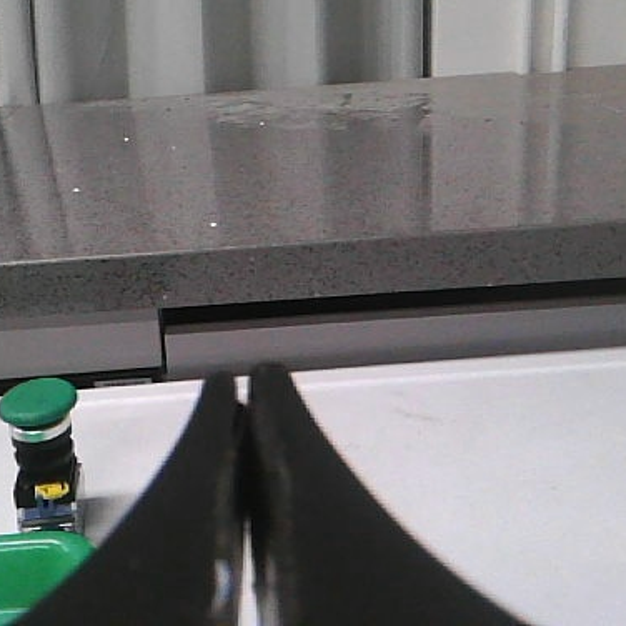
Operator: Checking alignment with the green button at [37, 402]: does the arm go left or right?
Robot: left
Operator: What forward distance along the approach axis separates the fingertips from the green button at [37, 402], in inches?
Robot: 9.6
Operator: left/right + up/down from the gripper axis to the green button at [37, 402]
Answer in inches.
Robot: left 4.0, down 6.3
